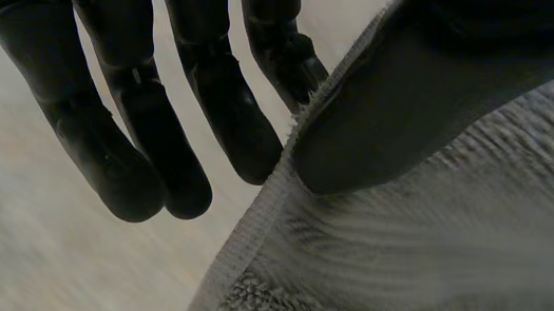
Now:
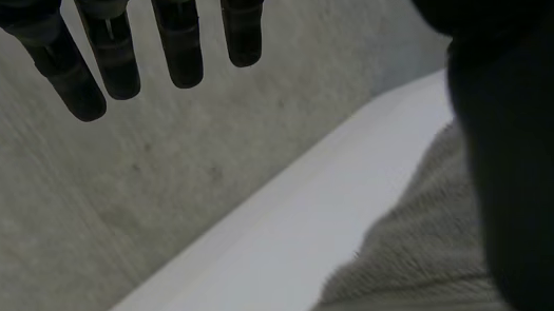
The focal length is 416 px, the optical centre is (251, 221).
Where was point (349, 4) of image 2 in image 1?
out of view
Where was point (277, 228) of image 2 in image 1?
out of view
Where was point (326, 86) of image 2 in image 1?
out of view
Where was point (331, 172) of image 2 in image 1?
out of view
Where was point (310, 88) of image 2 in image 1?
out of view
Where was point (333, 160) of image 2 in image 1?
out of view
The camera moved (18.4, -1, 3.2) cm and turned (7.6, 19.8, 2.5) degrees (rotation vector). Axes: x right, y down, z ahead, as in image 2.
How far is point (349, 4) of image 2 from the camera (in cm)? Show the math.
Match in image 1: out of view, so can't triangulate
Depth: about 91.0 cm
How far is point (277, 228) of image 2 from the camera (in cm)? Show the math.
Match in image 1: out of view, so can't triangulate
Depth: about 51.2 cm
